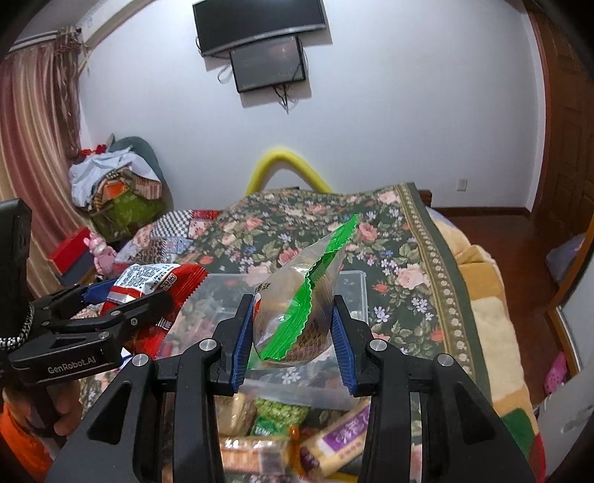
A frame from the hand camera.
### Does this frame include the yellow curved tube?
yes

### Find a red bag and give the pixel. It may not be in the frame, in which case answer NOT_FOUND.
x=149, y=286

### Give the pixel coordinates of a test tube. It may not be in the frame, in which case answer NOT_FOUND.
NOT_FOUND

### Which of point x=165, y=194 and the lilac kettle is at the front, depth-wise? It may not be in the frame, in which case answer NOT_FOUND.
NOT_FOUND

